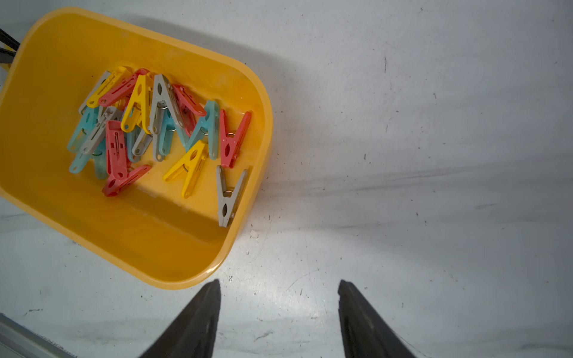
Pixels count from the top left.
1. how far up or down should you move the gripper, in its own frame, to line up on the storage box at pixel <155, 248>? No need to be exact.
In the gripper's own frame, the vertical correction needed to align with the storage box at pixel <155, 248> is 4 cm down.
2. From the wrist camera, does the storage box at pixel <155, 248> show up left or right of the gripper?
The storage box at pixel <155, 248> lies to the gripper's left.
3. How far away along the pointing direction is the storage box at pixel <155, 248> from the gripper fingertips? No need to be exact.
The forward offset of the storage box at pixel <155, 248> from the gripper's fingertips along the gripper's axis is 7 cm.
